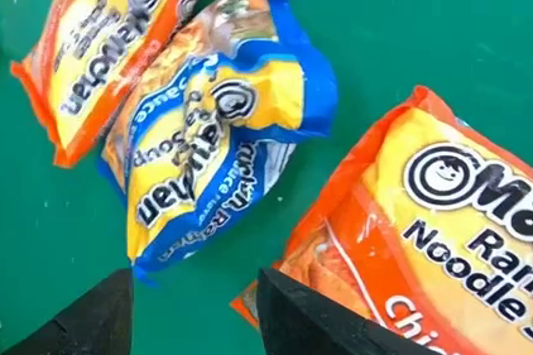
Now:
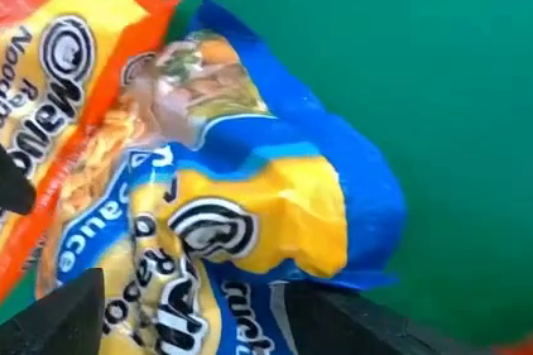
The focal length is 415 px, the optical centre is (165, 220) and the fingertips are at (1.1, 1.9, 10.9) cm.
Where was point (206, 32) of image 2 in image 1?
out of view
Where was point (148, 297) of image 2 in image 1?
[190, 132]
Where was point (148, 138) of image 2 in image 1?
[204, 51]
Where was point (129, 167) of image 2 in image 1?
[189, 66]
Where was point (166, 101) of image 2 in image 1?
[219, 29]
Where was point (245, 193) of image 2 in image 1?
[253, 77]
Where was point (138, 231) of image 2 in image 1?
[191, 98]
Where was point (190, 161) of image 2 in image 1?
[226, 61]
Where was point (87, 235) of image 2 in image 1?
[156, 104]
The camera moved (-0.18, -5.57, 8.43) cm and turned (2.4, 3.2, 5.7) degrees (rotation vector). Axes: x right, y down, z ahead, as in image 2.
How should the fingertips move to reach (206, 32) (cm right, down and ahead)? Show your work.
In image 1: out of view, so can't triangulate
Depth ≈ 13.6 cm
Right of the camera = (x − centre x) × depth / focal length = (206 − 165) × 13.6 / 415 = 1.3 cm
Down from the camera = (y − centre y) × depth / focal length = (32 − 220) × 13.6 / 415 = -6.2 cm
Offset = (right, down, depth) − fingertips = (1.3, -6.2, 13.6) − (1.1, 1.9, 10.9) = (0.2, -8.1, 2.7) cm
Between the fingers? no
